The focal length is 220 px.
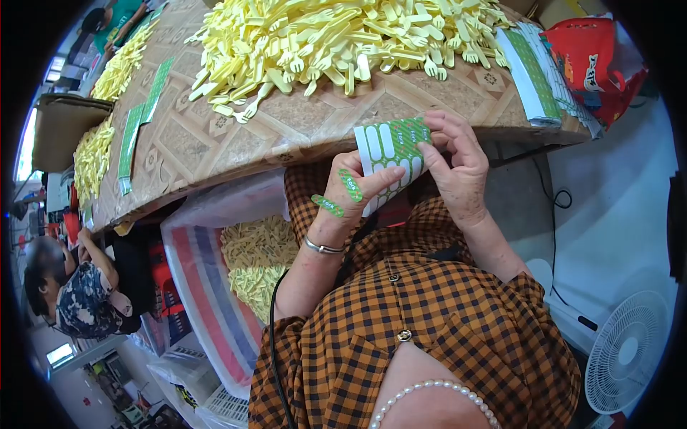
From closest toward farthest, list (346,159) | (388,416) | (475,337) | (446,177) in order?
(388,416)
(475,337)
(446,177)
(346,159)

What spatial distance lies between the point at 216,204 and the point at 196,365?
1.260 m

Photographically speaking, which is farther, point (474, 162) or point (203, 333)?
point (203, 333)

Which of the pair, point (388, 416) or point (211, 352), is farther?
point (211, 352)

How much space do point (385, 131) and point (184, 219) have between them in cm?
78.1

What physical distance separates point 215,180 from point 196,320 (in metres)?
0.665

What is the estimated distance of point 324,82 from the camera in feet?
1.085

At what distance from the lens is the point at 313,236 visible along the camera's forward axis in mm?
283

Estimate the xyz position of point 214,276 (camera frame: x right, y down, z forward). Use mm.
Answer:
(-641, 237, 915)

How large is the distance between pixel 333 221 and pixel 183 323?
5.653ft

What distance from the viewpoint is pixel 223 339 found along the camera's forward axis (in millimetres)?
787

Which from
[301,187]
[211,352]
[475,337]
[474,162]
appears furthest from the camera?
[211,352]

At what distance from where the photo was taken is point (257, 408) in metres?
0.162

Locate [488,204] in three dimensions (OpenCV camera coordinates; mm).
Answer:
(825, -135, 1101)

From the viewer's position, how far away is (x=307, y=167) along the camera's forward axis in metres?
0.488

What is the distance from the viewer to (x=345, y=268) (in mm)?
423

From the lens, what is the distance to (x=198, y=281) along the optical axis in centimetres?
79.9

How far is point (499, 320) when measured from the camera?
17.2 cm

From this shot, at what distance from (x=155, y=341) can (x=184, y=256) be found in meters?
0.839

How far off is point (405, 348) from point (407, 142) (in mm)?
227

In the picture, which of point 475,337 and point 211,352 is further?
point 211,352

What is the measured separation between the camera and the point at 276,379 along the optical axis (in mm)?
193

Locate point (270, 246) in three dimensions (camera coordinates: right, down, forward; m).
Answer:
(-0.367, 0.089, 1.009)
